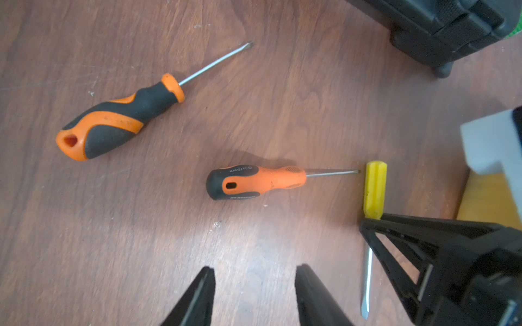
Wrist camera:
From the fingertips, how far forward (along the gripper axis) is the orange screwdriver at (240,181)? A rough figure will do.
0.05 m
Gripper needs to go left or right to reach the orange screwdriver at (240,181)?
left
